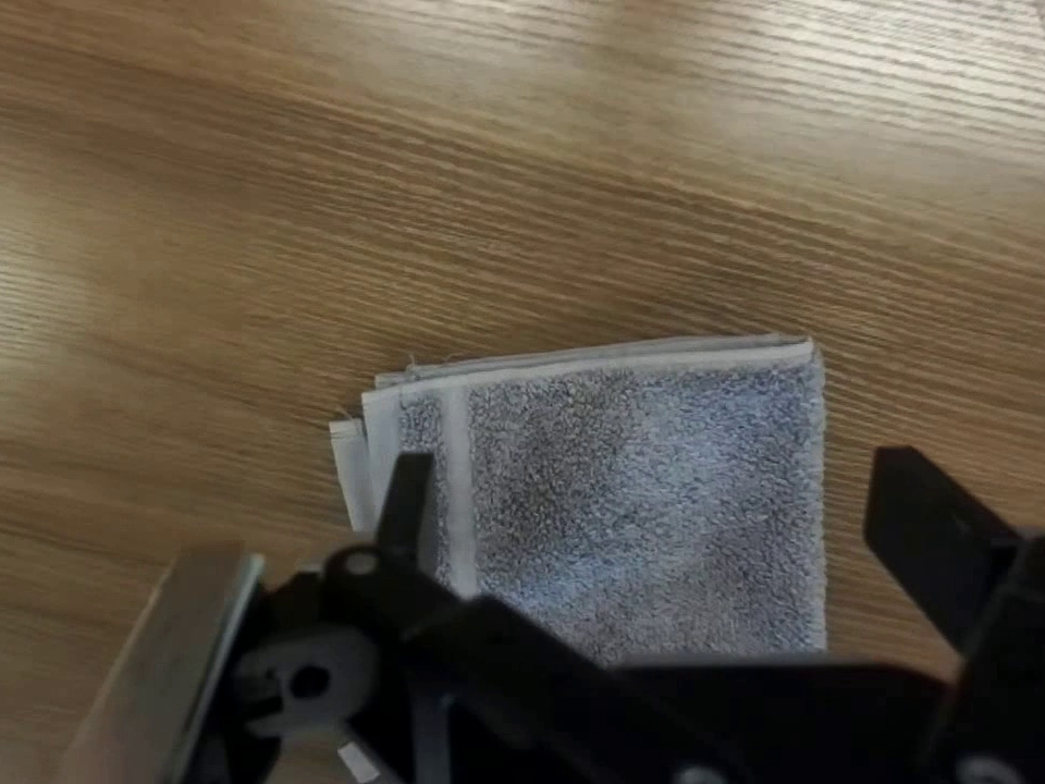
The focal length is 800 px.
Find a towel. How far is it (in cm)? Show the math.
Position in the image: (629, 455)
Edges: (350, 517), (822, 491)
Apparent size = √((822 - 350)² + (517 - 491)²) = 473 px
Physical size ≈ 18.8 cm
Distance from the camera = focal length × physical size / apparent size = 800 × 18.8 / 473 = 31.8 cm
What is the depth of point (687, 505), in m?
0.315
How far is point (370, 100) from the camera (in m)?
0.303
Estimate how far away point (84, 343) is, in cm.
33.0
